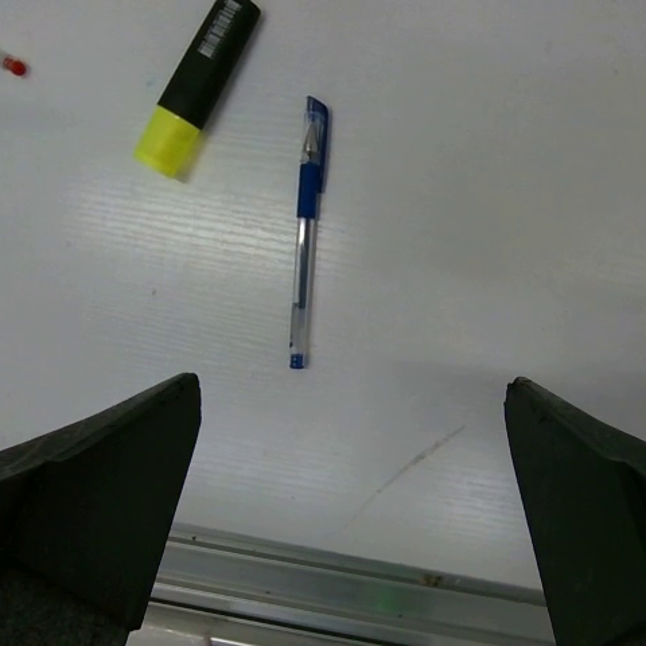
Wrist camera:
The blue pen seen at (312, 164): still ahead of the fingertips after they advance 200 millimetres in the direction they face?
Options: Yes | No
No
side-to-side offset of the blue pen seen at (312, 164) from fingertips
Options: right: 27 millimetres | left: 27 millimetres
left: 27 millimetres
